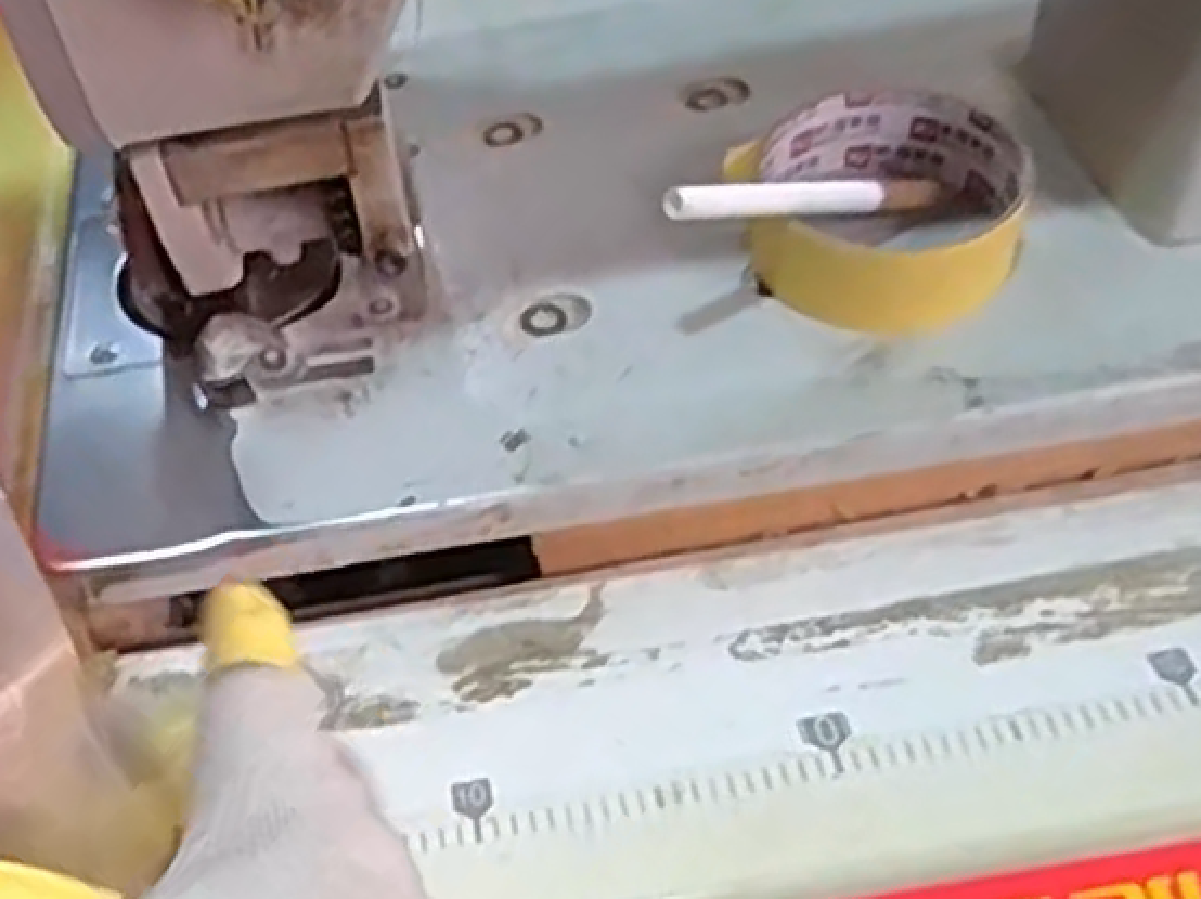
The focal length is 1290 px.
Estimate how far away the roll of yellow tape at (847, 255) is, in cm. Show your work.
Edges: (722, 176), (1034, 176)
True size ≈ 9.6 cm
Size in pixels = 1034 - 722 = 312 px
Depth = focal length * true size / size in pixels = 1290 * 9.6 / 312 = 39.7 cm
